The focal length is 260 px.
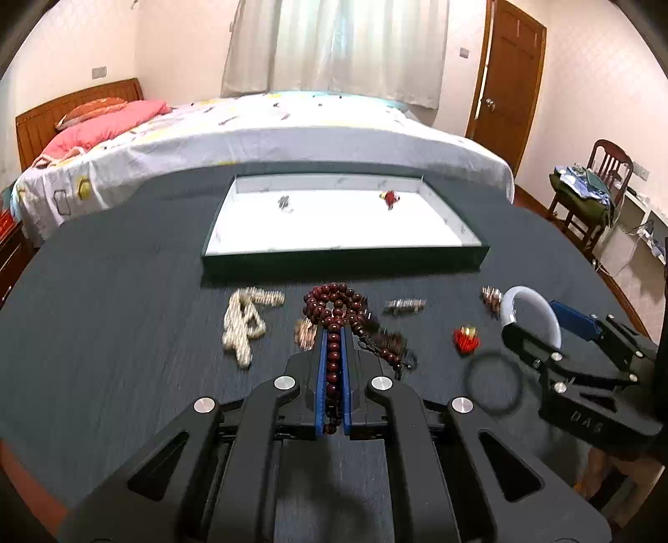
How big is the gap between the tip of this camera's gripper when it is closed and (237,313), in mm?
111

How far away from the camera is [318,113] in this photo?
29.85 inches

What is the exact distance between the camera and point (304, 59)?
4.495ft

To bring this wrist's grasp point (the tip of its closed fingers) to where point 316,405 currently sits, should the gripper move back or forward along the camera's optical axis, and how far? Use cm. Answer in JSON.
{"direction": "back", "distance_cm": 6.4}

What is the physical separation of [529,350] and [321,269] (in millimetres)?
196

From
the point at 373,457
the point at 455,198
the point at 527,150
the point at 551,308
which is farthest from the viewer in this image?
the point at 527,150

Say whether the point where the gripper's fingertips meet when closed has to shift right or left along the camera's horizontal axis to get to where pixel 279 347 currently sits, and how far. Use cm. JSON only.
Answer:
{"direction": "left", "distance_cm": 4.4}

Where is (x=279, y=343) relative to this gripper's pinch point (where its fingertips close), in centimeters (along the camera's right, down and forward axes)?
(-4.5, 2.5, 7.0)

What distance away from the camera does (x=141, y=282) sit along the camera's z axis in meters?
0.229

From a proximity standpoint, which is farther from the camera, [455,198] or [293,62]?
[293,62]

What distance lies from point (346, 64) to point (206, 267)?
1.912 m

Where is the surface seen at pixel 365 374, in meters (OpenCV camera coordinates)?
(0.010, 0.034, 0.079)

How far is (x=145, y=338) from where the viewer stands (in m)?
0.182

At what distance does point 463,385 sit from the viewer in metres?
0.180

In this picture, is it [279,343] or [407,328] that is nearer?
[279,343]

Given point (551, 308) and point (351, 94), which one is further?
point (351, 94)

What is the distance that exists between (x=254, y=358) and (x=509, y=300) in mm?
200

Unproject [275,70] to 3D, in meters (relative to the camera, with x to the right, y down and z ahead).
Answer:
(-0.425, -1.428, 1.400)

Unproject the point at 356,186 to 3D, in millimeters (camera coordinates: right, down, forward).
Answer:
(37, -141, 421)

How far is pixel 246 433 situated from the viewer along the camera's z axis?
5.0 centimetres

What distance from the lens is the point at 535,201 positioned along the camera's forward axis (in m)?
2.005

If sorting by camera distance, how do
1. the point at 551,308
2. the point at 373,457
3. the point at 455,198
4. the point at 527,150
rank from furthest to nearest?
1. the point at 527,150
2. the point at 455,198
3. the point at 551,308
4. the point at 373,457

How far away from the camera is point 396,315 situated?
0.232 m

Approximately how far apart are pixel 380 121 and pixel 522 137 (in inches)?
90.20

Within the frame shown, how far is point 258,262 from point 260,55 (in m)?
1.946

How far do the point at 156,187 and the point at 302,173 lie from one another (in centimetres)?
34.6

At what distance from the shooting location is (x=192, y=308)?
21.5 centimetres
